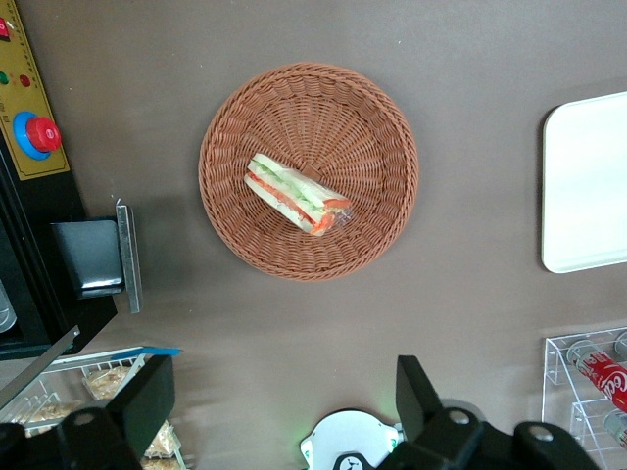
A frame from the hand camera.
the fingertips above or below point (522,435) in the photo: Above.
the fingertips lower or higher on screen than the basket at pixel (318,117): Lower.
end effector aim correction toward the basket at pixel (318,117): 0.02 m right, 0.16 m up.
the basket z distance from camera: 0.52 m.
